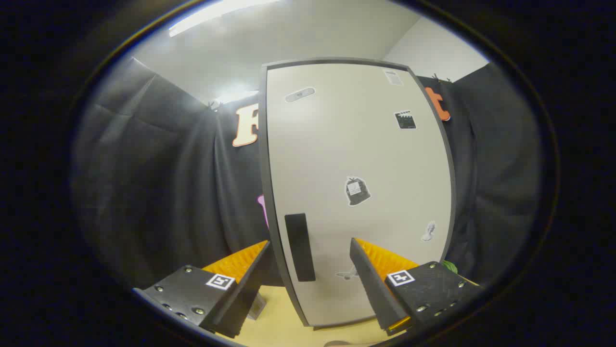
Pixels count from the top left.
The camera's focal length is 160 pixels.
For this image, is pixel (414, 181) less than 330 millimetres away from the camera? yes
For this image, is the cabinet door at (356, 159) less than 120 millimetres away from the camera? no
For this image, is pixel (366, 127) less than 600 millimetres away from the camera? yes
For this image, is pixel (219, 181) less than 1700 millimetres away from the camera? yes
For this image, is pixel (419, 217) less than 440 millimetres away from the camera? yes
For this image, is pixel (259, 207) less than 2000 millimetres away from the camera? yes
